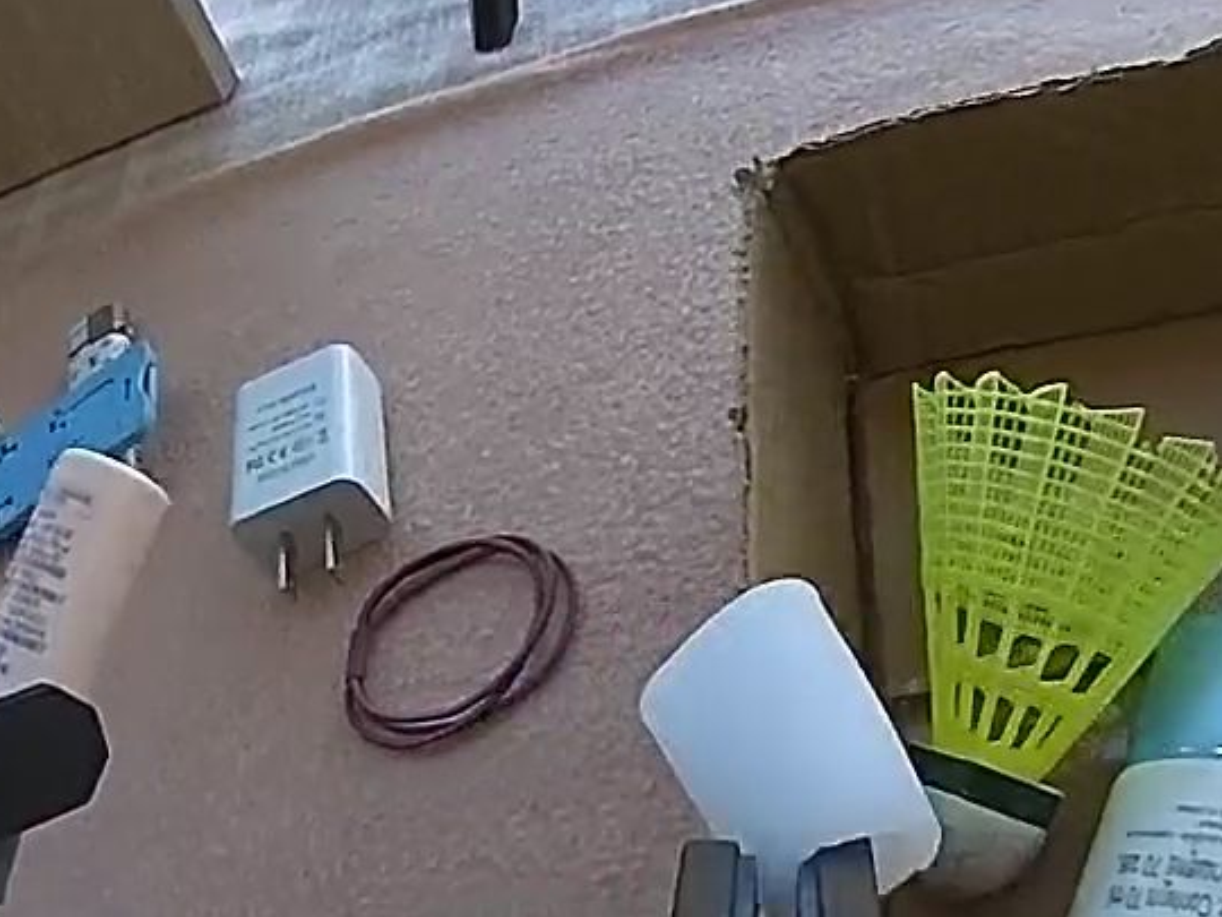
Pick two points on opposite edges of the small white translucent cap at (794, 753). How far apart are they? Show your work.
True size ≈ 1.9 cm
Endpoints: (696, 810), (881, 704)
Size in the image = √((881 - 696)² + (810 - 704)²) = 213 px
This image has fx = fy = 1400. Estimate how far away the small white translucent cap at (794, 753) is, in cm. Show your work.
Distance = focal length × true size / size in the image = 1400 × 1.9 / 213 = 12.5 cm
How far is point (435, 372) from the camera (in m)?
0.350
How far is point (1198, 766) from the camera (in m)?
0.204
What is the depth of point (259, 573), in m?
0.328
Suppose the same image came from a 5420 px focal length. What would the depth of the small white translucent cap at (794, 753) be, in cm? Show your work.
Distance = focal length × true size / size in the image = 5420 × 1.9 / 213 = 48.3 cm
